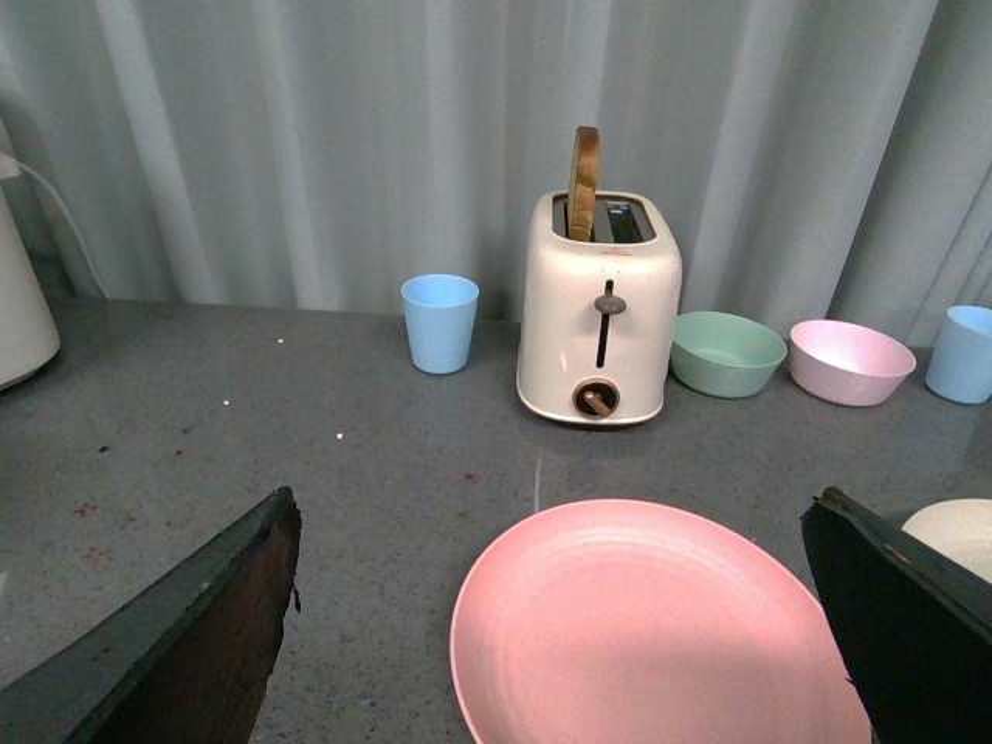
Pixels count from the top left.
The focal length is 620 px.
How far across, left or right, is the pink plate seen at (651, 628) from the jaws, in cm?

Right: 9.0 centimetres

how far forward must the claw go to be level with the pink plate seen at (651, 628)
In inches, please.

7.1 inches

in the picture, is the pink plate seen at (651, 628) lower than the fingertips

Yes

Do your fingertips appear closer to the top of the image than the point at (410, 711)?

Yes

